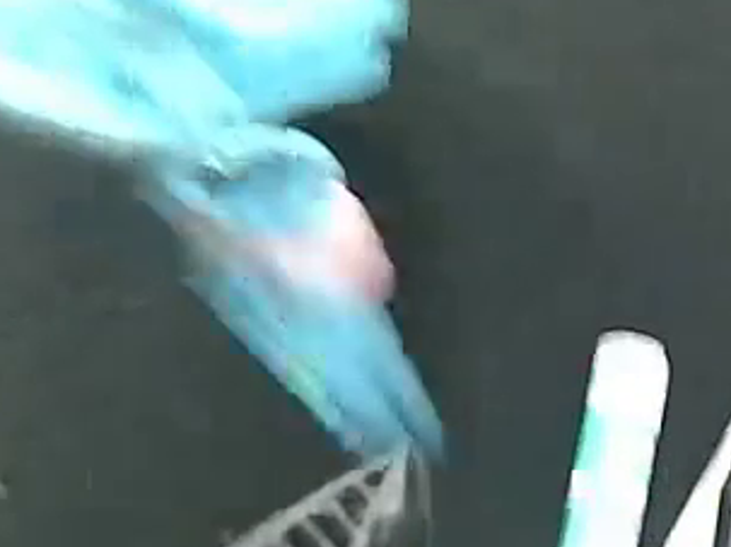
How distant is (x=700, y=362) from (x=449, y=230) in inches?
3.31

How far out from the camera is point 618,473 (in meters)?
0.296

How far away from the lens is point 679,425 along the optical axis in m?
0.305

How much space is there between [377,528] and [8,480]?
211mm

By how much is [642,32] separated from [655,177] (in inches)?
2.00

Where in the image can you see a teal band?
(585, 480)

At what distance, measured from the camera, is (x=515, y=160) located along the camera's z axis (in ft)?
1.093

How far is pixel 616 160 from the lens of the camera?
1.093 ft

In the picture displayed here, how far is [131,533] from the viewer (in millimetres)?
296

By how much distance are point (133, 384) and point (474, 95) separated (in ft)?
0.436

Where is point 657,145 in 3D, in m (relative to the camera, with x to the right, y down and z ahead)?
(0.091, -0.040, 0.335)

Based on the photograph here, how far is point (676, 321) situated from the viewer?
0.316m

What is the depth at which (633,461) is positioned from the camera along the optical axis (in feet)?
0.974

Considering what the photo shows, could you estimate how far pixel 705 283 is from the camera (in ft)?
1.049

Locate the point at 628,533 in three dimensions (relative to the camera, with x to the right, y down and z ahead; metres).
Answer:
(0.071, 0.071, 0.290)
